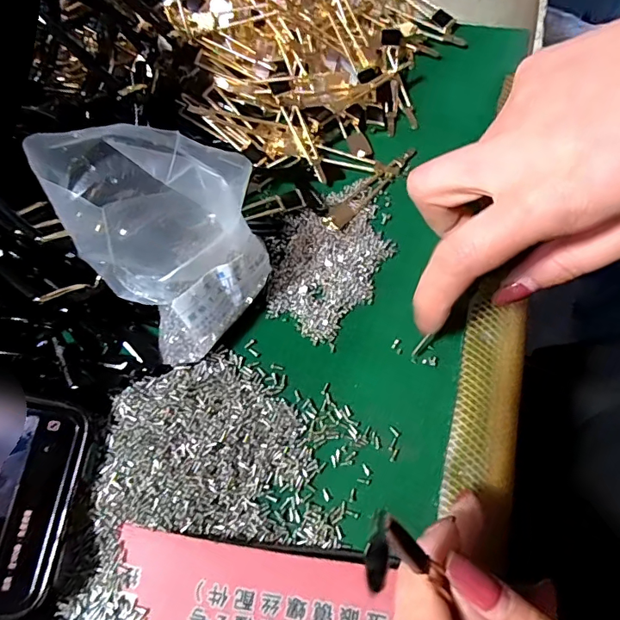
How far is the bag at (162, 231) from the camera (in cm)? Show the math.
Opposite edges: (29, 166), (252, 166)
Actual span ≈ 9.6 cm
Apparent span = 252 - 29 = 223 px
Focal length ≈ 480 px
Distance from the camera = focal length × actual span / apparent span = 480 × 9.6 / 223 = 20.7 cm
